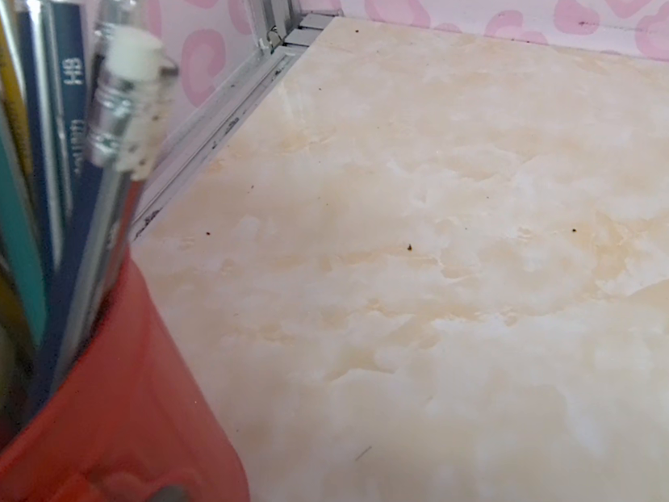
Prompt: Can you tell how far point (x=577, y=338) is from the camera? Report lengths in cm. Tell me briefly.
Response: From the lens, point (x=577, y=338) is about 22.8 centimetres away.

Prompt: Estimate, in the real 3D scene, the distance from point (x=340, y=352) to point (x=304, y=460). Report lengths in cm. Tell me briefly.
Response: The 3D distance between point (x=340, y=352) and point (x=304, y=460) comes to 4.4 centimetres.

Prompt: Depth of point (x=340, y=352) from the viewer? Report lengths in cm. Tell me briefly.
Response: From the lens, point (x=340, y=352) is about 24.5 centimetres away.

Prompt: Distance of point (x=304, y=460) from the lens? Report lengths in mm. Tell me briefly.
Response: From the viewpoint of this photo, point (x=304, y=460) is 218 millimetres away.

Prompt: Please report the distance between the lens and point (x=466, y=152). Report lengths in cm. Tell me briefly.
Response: The distance between the lens and point (x=466, y=152) is 32.2 centimetres.

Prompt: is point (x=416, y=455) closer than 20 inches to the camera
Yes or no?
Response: yes

